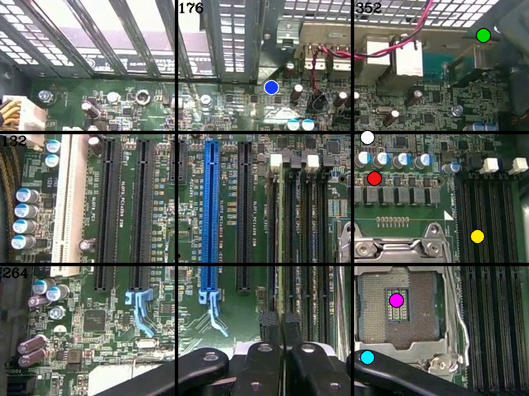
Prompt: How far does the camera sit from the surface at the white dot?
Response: Estimated at 0.217 metres.

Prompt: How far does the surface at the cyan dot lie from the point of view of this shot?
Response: Roughly 0.095 metres.

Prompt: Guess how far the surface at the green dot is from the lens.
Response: About 0.195 metres.

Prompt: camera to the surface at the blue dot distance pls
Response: Roughly 0.217 metres from the viewpoint.

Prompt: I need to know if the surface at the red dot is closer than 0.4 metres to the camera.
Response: Yep.

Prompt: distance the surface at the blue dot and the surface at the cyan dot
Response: Just about 0.174 metres.

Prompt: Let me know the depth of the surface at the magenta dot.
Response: About 0.202 metres.

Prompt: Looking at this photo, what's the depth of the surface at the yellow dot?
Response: 0.211 metres.

